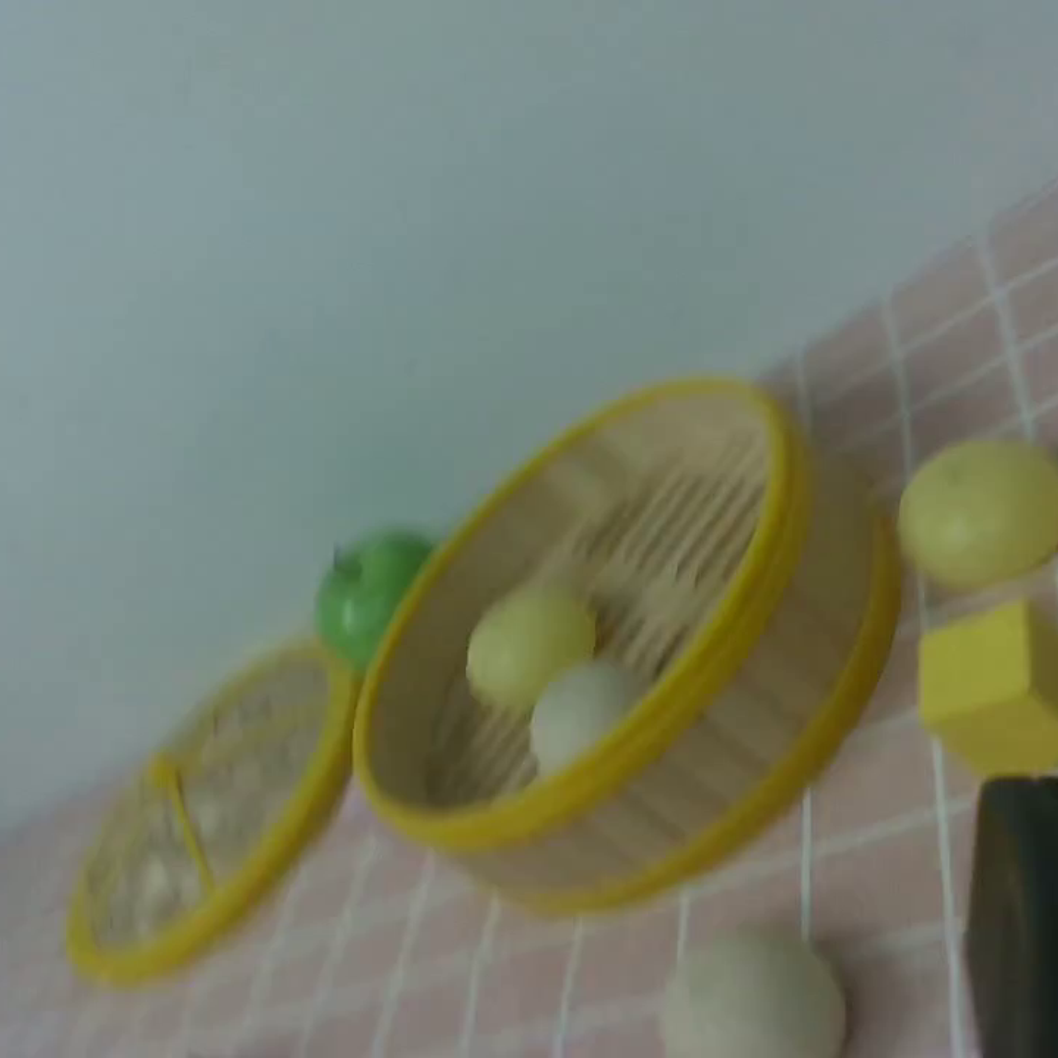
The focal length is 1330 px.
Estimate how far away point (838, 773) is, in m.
0.425
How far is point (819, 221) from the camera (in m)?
0.550
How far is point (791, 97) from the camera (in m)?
0.515
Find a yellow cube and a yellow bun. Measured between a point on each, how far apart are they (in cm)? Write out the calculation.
Yellow cube: pixel (1005, 688), depth ≈ 35.4 cm
Yellow bun: pixel (983, 513), depth ≈ 41.5 cm
Offset across the image ≈ 5.0 cm
Depth offset = 41.5 - 35.4 = 6.1 cm
Distance = √(offset across the image² + depth offset²) = √(5.0² + 6.1²) = 7.9 cm
